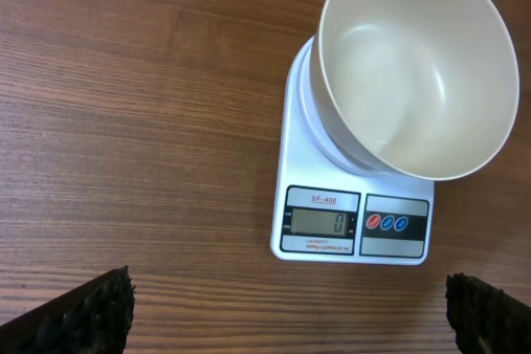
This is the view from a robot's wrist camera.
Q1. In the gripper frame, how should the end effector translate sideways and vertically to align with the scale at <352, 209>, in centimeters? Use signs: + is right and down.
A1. (4.7, 8.9)

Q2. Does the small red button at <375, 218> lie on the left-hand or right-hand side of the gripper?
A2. right

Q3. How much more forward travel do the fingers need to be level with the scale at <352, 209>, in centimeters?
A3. 18.0

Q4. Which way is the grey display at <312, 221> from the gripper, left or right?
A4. right

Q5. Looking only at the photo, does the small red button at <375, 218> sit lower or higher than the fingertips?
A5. Higher.

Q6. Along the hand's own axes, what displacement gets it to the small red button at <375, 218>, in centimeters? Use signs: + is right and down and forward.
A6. (6.9, 10.0, 18.3)

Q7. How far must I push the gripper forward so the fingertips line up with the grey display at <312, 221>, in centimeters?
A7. 16.7

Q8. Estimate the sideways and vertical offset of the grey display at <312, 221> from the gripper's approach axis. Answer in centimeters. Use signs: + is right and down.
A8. (1.2, 9.2)

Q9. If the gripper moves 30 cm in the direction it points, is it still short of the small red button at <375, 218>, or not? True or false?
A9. False.

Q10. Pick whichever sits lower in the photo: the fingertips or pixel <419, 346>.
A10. Pixel <419, 346>.

